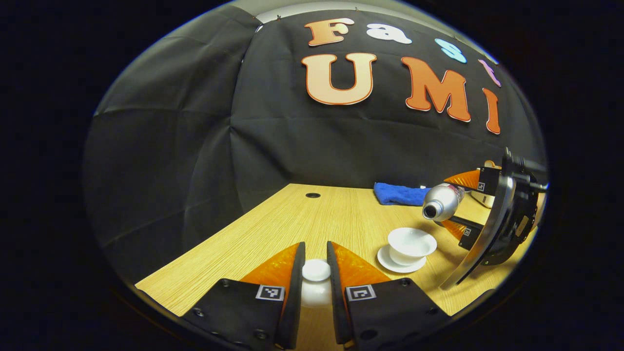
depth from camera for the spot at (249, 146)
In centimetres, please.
about 62.1 cm
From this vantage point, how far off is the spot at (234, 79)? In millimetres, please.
about 501 mm
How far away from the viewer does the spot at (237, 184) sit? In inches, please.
about 26.3 in
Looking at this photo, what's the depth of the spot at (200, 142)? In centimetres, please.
about 44.1 cm
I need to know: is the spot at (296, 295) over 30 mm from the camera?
yep
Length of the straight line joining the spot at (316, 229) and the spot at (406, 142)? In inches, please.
about 20.4 in
